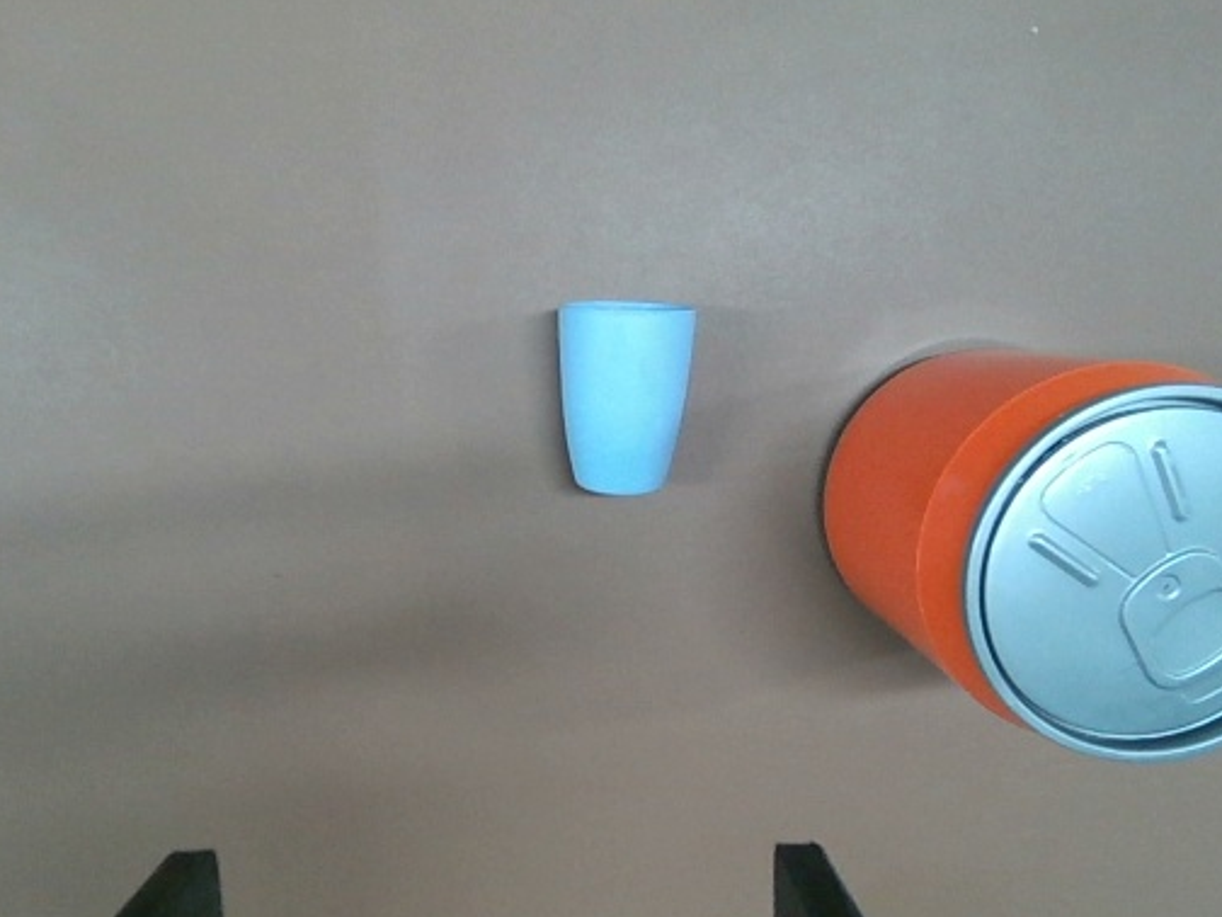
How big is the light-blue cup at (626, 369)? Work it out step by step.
True size ≈ 10.9 cm
Edges: (626, 302), (626, 493)
Size in the image = 493 − 302 = 191 px
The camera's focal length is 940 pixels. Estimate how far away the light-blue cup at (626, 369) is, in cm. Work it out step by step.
Distance = focal length × true size ÷ size in the image = 940 × 10.9 ÷ 191 = 53.6 cm
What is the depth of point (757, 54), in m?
0.540
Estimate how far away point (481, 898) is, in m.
0.658
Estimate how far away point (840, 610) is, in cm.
60.9
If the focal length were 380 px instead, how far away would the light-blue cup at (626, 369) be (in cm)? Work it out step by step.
Distance = focal length × true size ÷ size in the image = 380 × 10.9 ÷ 191 = 21.7 cm
